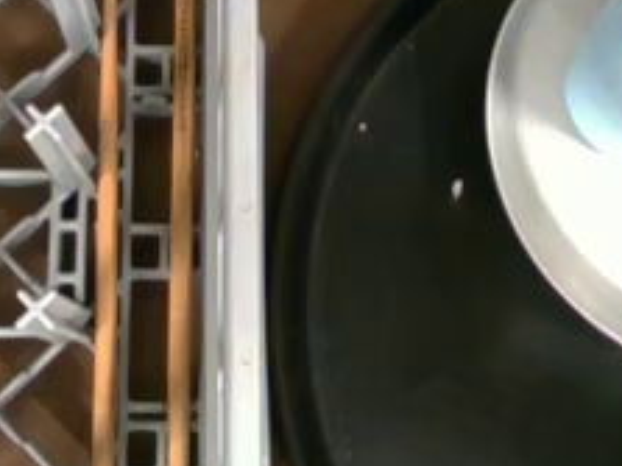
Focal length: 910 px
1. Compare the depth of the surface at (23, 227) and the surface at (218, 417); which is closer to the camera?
surface at (218, 417)
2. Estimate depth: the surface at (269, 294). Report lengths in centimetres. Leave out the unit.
32.3
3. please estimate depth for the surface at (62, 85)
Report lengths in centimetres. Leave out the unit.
33.0
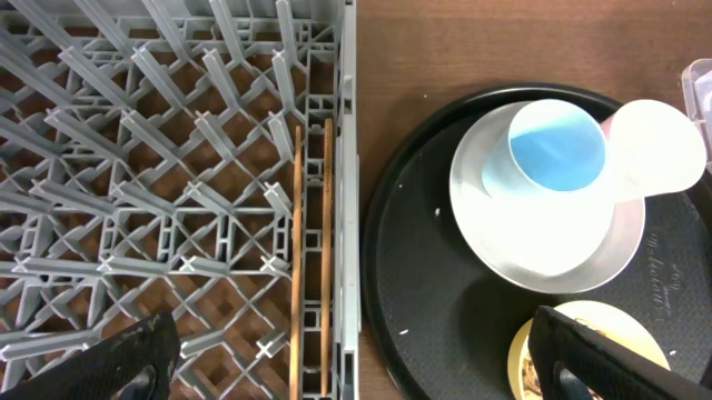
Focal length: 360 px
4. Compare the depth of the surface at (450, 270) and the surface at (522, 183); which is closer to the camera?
surface at (522, 183)
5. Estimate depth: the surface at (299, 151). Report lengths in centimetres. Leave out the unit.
33.5
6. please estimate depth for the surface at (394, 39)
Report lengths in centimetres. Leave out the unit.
39.7
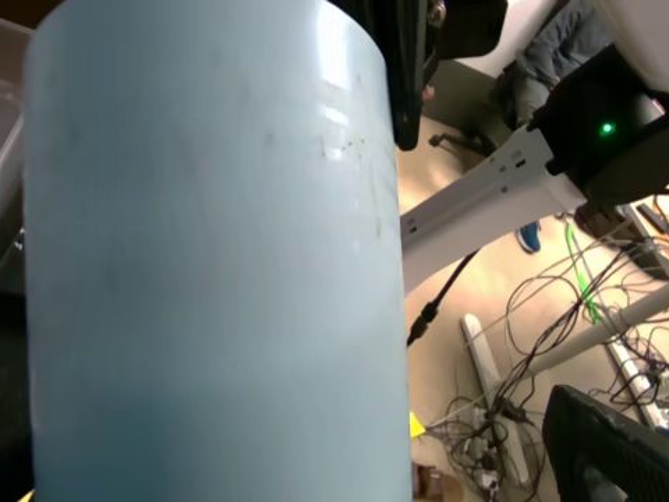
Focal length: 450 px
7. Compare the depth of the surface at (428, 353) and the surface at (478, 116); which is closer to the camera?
surface at (428, 353)
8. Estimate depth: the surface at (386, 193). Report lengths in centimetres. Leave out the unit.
8.0
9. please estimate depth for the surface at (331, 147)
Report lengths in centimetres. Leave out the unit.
6.8
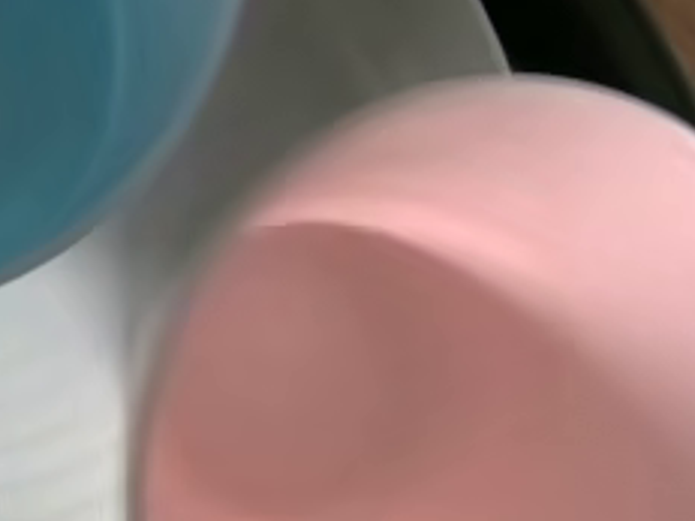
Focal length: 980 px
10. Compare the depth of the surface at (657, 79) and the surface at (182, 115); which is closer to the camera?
surface at (182, 115)
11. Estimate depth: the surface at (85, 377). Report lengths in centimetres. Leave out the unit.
16.8
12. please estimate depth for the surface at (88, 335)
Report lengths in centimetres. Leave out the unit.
16.8
